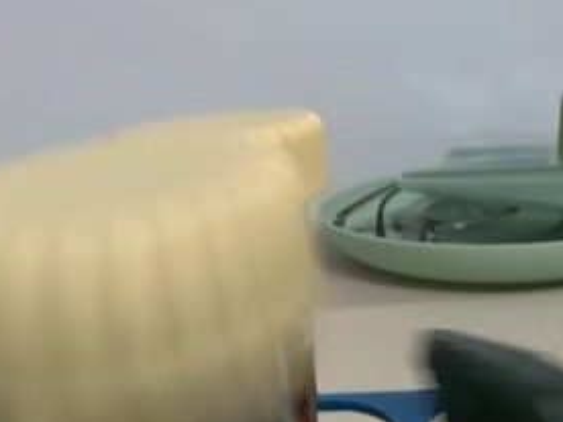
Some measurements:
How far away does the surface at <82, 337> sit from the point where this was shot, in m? 0.057 m
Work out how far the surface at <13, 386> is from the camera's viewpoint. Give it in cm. 5.7 cm
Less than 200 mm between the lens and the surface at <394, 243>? no
